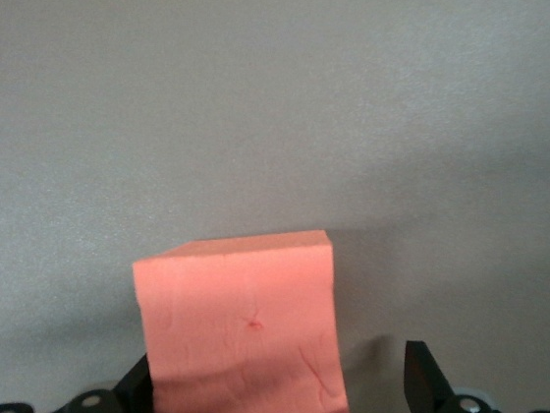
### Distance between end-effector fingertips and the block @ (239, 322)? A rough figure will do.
The gap is 6 cm.

